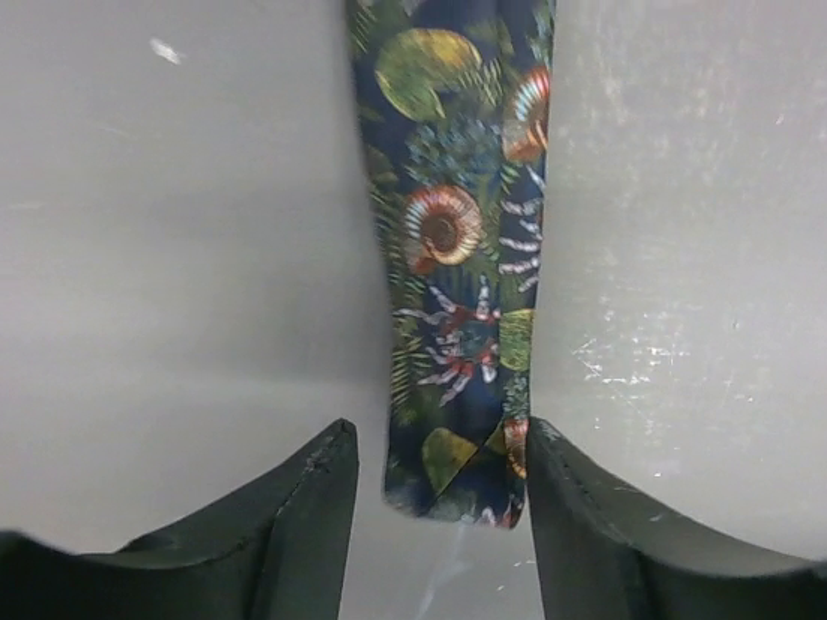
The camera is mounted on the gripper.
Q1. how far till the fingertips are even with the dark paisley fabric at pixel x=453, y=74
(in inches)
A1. 2.0 inches

